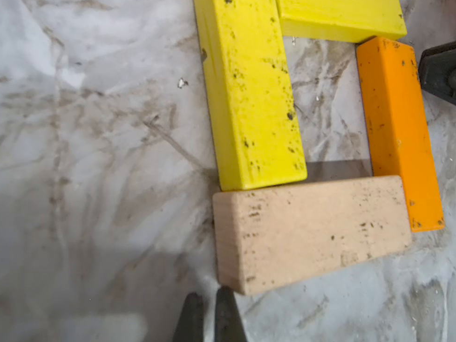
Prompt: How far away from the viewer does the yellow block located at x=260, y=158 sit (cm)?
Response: 10.4 centimeters.

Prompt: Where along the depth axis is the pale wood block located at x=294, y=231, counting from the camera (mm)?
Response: I'd say 105 millimeters.

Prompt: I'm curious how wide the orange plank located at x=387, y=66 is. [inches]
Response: Looks like 1.2 inches.

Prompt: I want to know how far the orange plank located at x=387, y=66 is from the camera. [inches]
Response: The depth is 5.9 inches.

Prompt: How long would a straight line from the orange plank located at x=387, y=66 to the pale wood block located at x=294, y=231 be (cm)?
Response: 9.5 centimeters or so.

